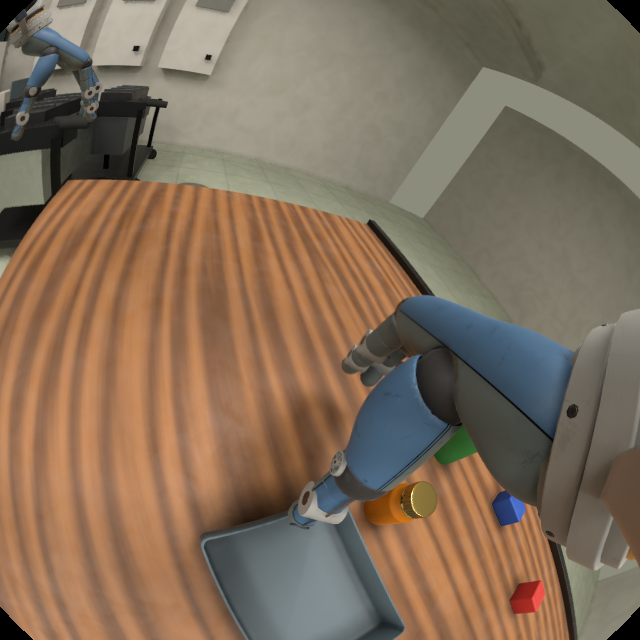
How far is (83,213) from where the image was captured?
1.174 feet

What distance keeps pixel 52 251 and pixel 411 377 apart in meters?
0.569

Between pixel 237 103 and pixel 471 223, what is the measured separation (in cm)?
553.9

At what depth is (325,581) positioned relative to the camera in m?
0.191

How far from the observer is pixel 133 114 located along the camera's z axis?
123.1 cm

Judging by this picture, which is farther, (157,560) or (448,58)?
(448,58)

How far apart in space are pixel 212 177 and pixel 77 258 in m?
2.861

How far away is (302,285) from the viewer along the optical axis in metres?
0.526

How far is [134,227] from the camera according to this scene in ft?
1.339

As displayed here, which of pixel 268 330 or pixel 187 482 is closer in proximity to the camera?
pixel 187 482

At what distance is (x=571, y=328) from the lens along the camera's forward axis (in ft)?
11.078

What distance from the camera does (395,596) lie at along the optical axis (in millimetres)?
194

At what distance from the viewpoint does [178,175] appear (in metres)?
2.268

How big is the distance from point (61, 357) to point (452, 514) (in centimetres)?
63.9

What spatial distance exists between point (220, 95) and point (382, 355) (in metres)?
4.202

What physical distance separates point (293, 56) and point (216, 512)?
451.3 centimetres

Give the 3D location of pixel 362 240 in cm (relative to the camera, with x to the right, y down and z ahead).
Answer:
(14.3, -26.8, 83.6)

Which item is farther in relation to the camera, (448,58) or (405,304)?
(448,58)

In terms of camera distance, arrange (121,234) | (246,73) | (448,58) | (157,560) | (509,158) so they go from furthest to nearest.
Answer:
(509,158)
(448,58)
(246,73)
(121,234)
(157,560)

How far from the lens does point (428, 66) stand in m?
2.742

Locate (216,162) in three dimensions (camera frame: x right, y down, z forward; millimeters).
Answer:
(-1421, -2162, 2903)

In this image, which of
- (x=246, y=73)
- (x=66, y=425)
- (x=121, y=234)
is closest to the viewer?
(x=66, y=425)

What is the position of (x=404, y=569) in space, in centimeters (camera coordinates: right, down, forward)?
(11.8, 35.0, 22.8)
